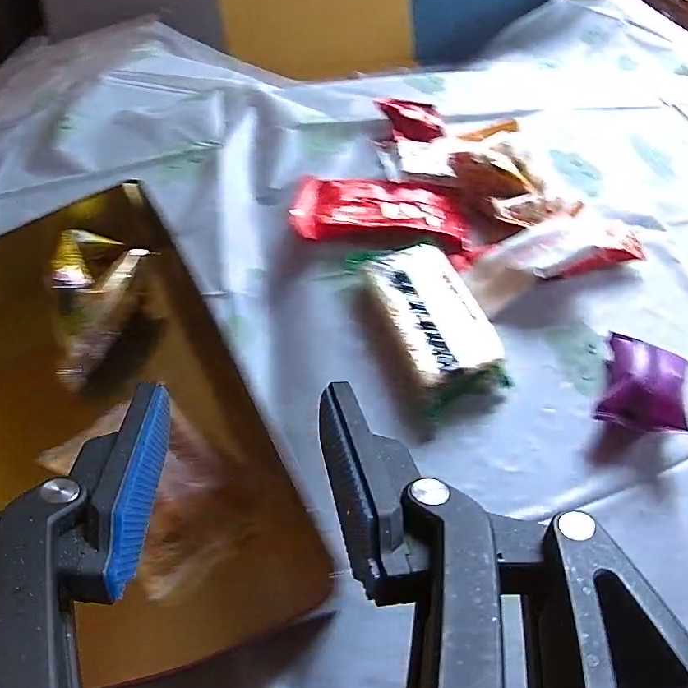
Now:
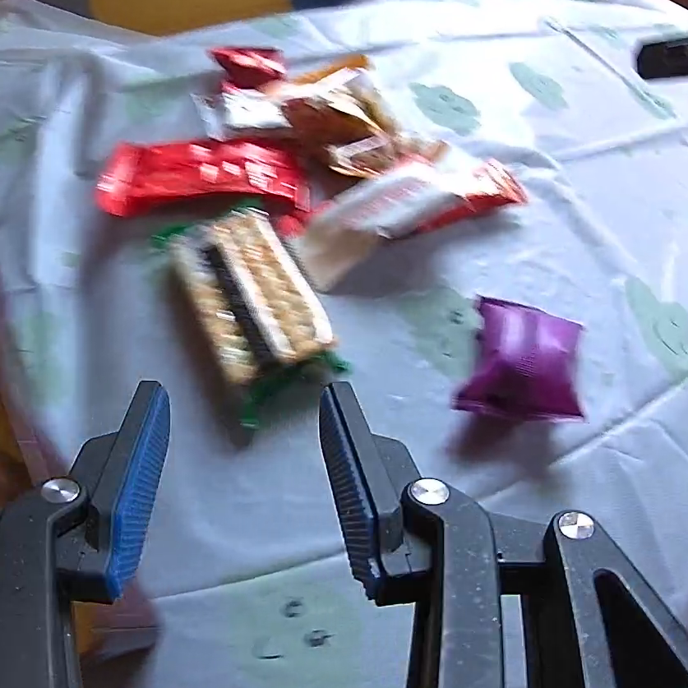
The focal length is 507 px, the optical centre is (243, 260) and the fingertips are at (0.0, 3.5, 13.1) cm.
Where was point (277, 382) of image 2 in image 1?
[456, 389]
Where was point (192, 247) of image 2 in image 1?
[383, 271]
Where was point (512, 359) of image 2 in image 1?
[641, 380]
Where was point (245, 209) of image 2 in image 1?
[422, 244]
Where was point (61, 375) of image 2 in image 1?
[255, 372]
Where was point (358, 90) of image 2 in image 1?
[513, 151]
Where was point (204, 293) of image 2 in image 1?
[395, 311]
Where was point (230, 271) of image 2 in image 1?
[417, 295]
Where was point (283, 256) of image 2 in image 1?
[460, 286]
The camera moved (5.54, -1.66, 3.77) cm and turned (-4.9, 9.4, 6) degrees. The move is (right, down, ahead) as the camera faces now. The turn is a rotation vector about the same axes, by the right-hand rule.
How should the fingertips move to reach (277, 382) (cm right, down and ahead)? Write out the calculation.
Match in image 1: (456, 389)
Lens distortion: too large to triangulate
Depth: about 19.8 cm
Right of the camera: about 1.4 cm
Down from the camera: about 4.9 cm
From the fingertips = (right, down, depth) - fingertips = (1.4, 4.9, 19.8) - (0.0, 3.5, 13.1) = (1.4, 1.4, 6.7) cm
Would closing now pinch that exact spot? no
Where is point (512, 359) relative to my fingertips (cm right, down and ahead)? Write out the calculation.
Match in image 1: (641, 380)
Lens distortion: too large to triangulate
Depth: about 17.3 cm
Right of the camera: about 10.4 cm
Down from the camera: about 3.8 cm
From the fingertips = (right, down, depth) - fingertips = (10.4, 3.8, 17.3) - (0.0, 3.5, 13.1) = (10.4, 0.3, 4.2) cm
Would closing now pinch that exact spot? no
